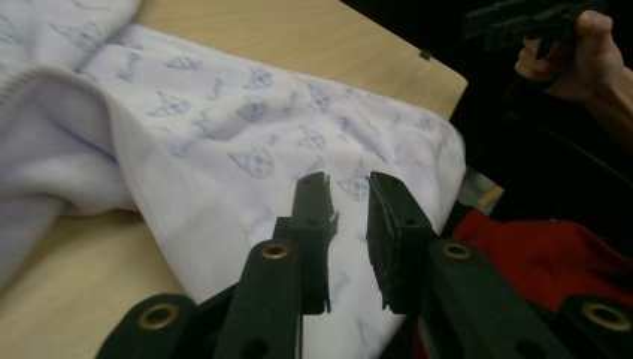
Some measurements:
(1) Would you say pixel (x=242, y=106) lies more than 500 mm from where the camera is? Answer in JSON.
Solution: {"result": false}
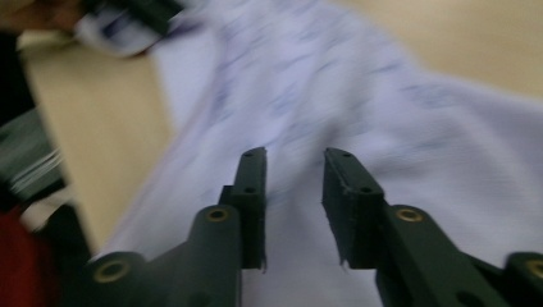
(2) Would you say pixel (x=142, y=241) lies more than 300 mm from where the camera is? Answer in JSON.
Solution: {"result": false}
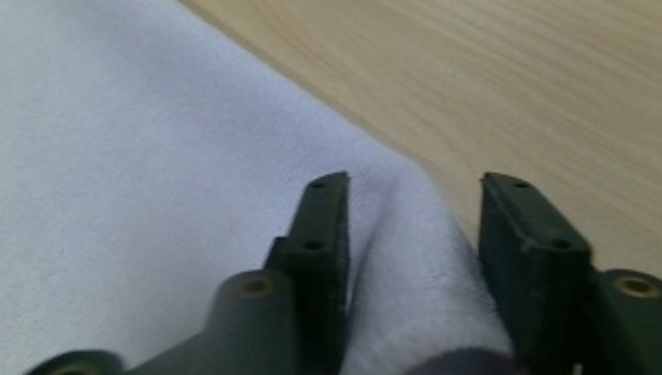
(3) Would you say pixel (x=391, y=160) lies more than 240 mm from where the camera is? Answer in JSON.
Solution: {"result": false}
